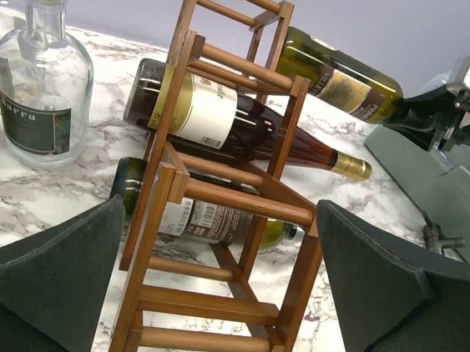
- Suppose a detector swapped the horizontal pixel positions of the olive-green bottle seen at (199, 220) and the wine bottle seen at (345, 82), with x growing rightward. Would the x-value it gives the wine bottle seen at (345, 82) be too small or too large?
(A) too small
(B) too large
- (A)
- Looking from the bottom of the picture upward, is the wine bottle seen at (345, 82) seen earlier than the olive-green bottle seen at (199, 220)?
(A) no
(B) yes
- (A)
- If the olive-green bottle seen at (199, 220) is pushed straight away from the wine bottle seen at (345, 82), which way does the olive-green bottle seen at (199, 220) slide in the image, left or right?
(A) left
(B) right
- (A)
